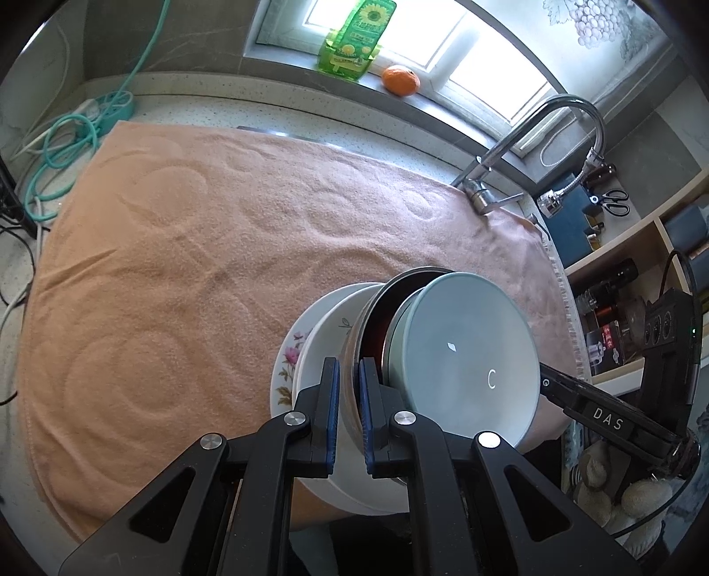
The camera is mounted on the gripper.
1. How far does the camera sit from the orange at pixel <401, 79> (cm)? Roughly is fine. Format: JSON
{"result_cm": 39}
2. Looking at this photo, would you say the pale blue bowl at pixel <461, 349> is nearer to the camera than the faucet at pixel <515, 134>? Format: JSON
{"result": true}
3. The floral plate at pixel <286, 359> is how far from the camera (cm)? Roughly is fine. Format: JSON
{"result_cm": 19}
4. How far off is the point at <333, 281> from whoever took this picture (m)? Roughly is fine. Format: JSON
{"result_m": 0.26}
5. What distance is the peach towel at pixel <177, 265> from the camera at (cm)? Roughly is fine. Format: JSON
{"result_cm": 20}
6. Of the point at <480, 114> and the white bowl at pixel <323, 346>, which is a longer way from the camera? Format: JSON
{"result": "point at <480, 114>"}
